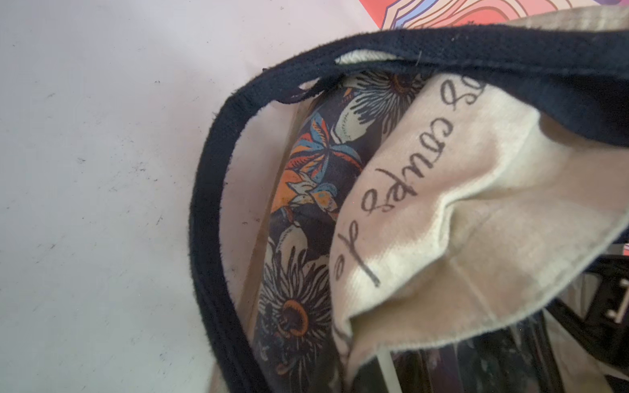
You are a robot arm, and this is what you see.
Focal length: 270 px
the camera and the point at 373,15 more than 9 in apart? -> yes
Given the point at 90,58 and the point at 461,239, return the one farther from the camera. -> I'd go with the point at 90,58.
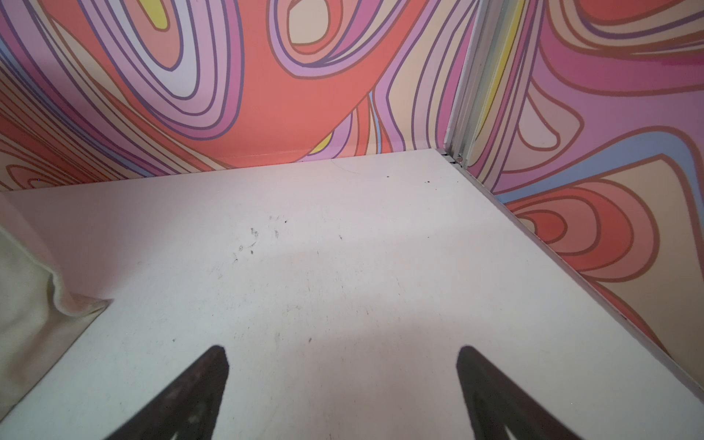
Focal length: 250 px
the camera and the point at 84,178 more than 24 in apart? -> no
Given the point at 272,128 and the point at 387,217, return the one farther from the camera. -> I'd go with the point at 272,128.
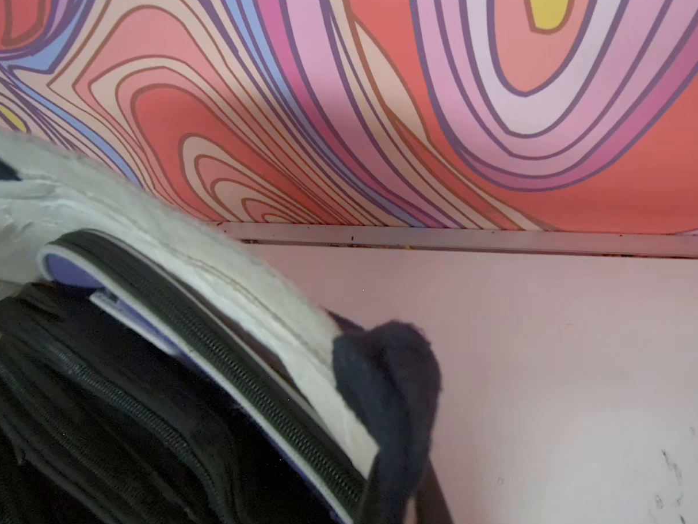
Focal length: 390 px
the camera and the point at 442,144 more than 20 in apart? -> no
